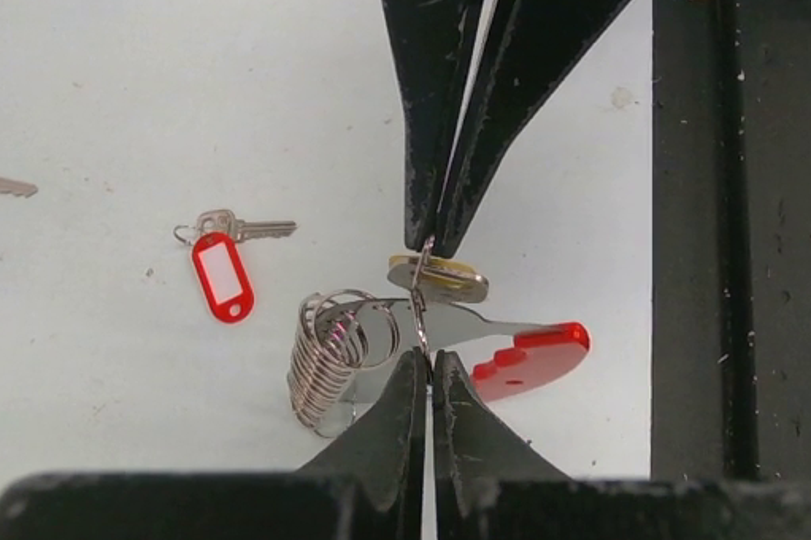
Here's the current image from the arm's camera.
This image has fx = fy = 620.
Query: With the gripper at the image centre, which of its sides is more likely to bump the red-tagged key at (x=226, y=283), right or left?
a) left b) right
Result: a) left
Query: Suppose a robot drags the red-tagged key at (x=226, y=283) a little to the right. Relative to the image, is that away from the centre or toward the centre?
a) toward the centre b) away from the centre
Result: a) toward the centre
